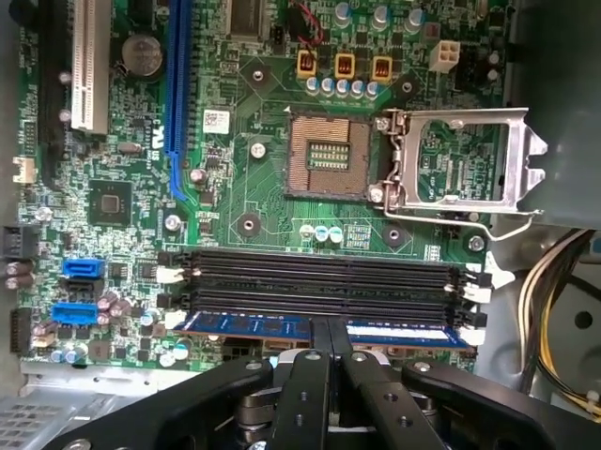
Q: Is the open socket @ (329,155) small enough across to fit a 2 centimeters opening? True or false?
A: False
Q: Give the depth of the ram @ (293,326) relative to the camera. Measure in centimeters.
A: 17.8 centimeters
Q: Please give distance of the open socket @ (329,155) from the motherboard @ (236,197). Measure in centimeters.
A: 5.2 centimeters
